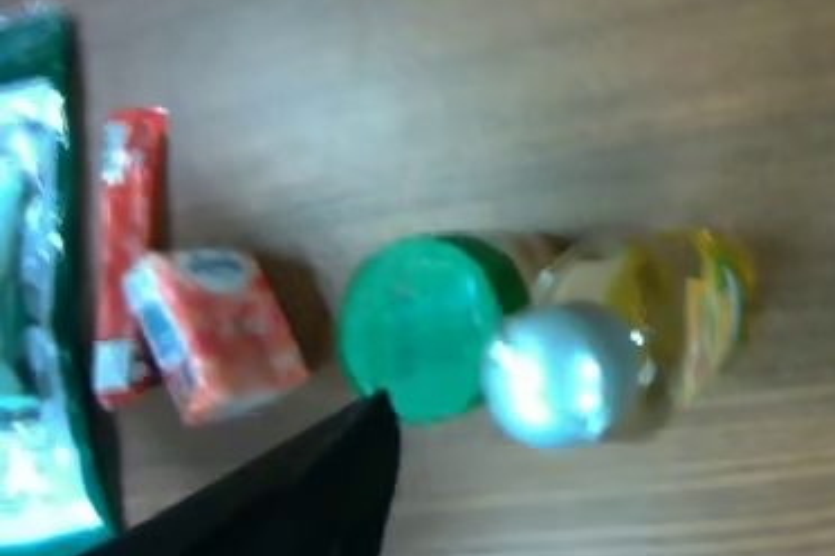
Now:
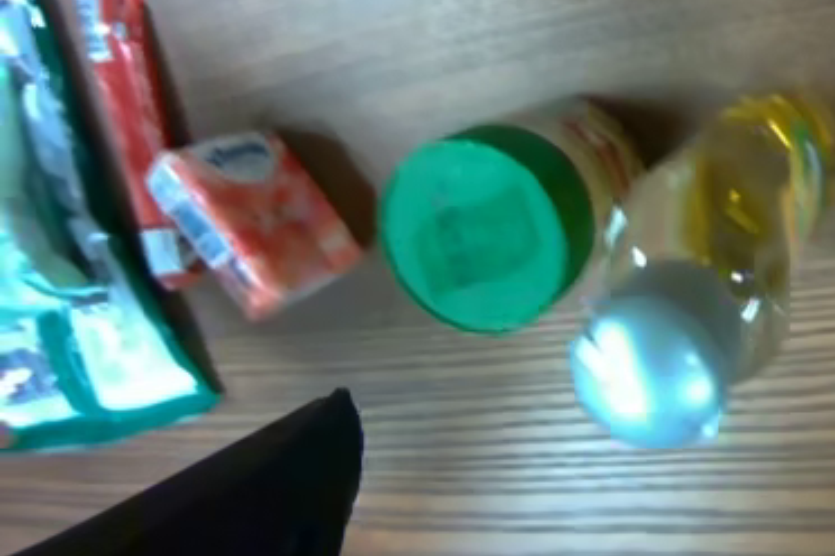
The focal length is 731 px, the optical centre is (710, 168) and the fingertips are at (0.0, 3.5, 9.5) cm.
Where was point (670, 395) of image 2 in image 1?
[564, 384]
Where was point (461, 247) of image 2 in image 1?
[409, 337]
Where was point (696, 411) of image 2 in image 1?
[586, 409]
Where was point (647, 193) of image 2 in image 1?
[579, 265]
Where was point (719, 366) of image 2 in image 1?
[609, 370]
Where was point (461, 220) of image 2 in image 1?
[412, 311]
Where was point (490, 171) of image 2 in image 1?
[445, 265]
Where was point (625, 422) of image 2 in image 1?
[524, 423]
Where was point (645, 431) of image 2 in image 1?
[540, 429]
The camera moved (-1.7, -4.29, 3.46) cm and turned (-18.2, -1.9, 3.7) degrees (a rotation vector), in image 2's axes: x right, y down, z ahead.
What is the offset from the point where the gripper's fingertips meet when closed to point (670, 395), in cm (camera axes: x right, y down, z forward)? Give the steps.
Match in image 1: (564, 384)
Lens distortion: small
Corrected for the turn = (564, 384) rotated by (18.2, 1.9, -3.7) degrees = (601, 153)
Parallax in y = 153 - 395 = -242 px
Pixels from centre = 153 - 168 = -15 px
Depth = (focal length · move down - pixels from centre · move ahead) / parallax = (731 · (-4.29) - (-15) · 3.46) / (-242) = (-3135.99 - (-51.9)) / (-242) = -3084.09 / (-242) = 12.7 cm
Right of the camera = (x - centre x) · depth / focal length = (670 - 710) · 12.7 / 731 = -0.7 cm
Down from the camera = (y - centre y) · depth / focal length = (395 - 168) · 12.7 / 731 = 3.9 cm
Offset = (right, down, depth) - fingertips = (-0.7, 3.9, 12.7) - (0.0, 3.5, 9.5) = (-0.7, 0.4, 3.2) cm
Between the fingers? no
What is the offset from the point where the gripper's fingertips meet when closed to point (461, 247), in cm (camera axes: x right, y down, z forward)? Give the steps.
Match in image 1: (409, 337)
Lens distortion: small
Corrected for the turn = (409, 337) rotated by (18.2, 1.9, -3.7) degrees = (448, 119)
Parallax in y = 119 - 247 = -128 px
Pixels from centre = 119 - 168 = -49 px
Depth = (focal length · move down - pixels from centre · move ahead) / parallax = (731 · (-4.29) - (-49) · 3.46) / (-128) = (-3135.99 - (-169.54)) / (-128) = -2966.45 / (-128) = 23.2 cm
Right of the camera = (x - centre x) · depth / focal length = (461 - 710) · 23.2 / 731 = -7.9 cm
Down from the camera = (y - centre y) · depth / focal length = (247 - 168) · 23.2 / 731 = 2.5 cm
Offset = (right, down, depth) - fingertips = (-7.9, 2.5, 23.2) - (0.0, 3.5, 9.5) = (-7.9, -1.0, 13.7) cm
Between the fingers? no
